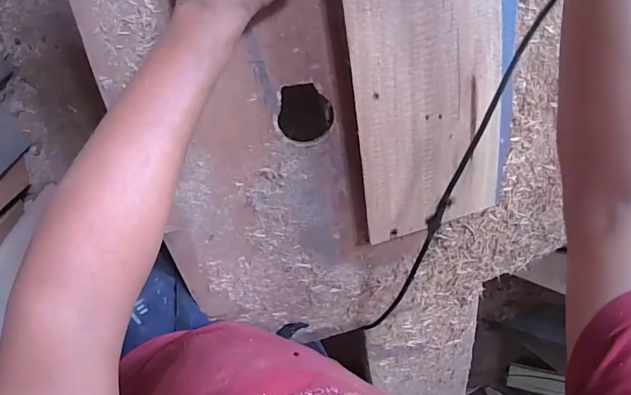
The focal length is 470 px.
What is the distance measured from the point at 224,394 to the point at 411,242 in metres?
0.36

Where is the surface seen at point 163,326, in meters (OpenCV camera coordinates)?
(-0.181, 0.159, 0.528)

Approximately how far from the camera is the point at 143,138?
0.956 ft

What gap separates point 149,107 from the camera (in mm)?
302

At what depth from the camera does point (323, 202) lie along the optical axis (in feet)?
1.71

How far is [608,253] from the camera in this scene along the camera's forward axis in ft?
0.86

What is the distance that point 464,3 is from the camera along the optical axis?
0.40 m

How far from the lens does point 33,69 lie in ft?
3.14

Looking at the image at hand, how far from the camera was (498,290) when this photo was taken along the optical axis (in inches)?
53.64

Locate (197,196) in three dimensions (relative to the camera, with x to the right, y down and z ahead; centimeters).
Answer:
(-12.4, 0.1, 48.5)

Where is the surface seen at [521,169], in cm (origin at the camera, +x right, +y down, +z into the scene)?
(26.4, -3.0, 55.9)

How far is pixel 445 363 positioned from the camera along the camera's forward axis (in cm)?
80.7

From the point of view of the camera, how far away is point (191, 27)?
1.057 ft
